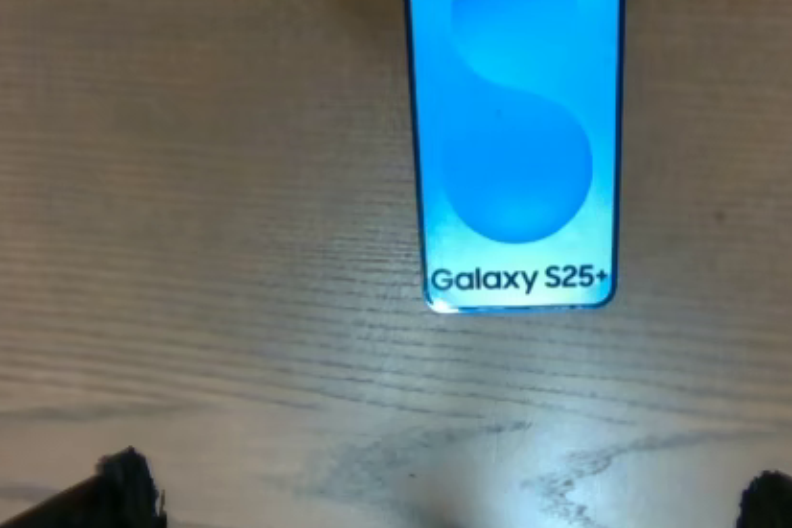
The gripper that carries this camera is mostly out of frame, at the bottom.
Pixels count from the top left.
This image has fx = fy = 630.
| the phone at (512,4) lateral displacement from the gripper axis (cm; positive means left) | -2.3 |
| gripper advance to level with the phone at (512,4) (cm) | 16.6 |
